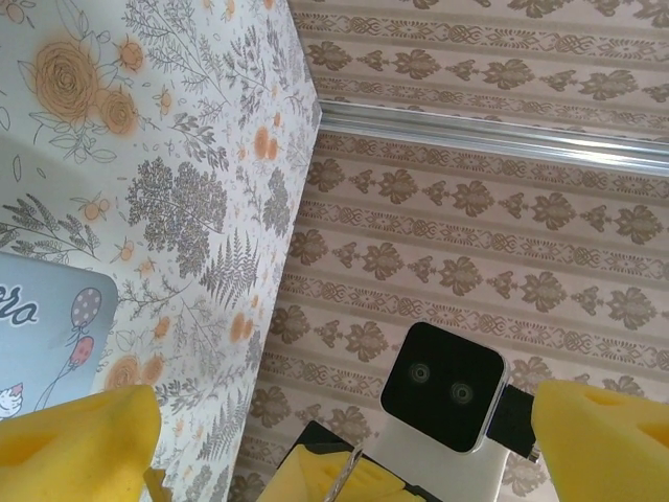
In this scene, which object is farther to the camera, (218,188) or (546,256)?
(546,256)

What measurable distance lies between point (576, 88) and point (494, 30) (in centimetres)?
16.6

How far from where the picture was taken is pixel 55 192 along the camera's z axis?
23.2 centimetres

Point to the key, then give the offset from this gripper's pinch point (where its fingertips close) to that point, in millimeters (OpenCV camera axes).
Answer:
(341, 481), offset (-1, 25, 11)

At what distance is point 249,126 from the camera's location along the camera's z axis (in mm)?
458

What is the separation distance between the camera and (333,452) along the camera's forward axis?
0.408ft

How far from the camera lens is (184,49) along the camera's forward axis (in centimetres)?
32.0

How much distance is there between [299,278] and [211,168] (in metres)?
0.360

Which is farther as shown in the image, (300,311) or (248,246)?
(300,311)

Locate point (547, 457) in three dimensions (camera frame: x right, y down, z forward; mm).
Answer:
(47, 46, 90)

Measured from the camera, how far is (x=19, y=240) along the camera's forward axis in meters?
0.215

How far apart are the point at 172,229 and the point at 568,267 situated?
0.617 m

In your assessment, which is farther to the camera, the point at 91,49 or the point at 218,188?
the point at 218,188

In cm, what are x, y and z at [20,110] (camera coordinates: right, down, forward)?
(-16.0, -7.1, 20.3)

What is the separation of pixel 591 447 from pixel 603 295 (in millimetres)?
697

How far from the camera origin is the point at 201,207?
391mm

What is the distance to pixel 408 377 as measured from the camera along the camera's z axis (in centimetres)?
16.7

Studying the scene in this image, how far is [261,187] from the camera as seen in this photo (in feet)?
1.735
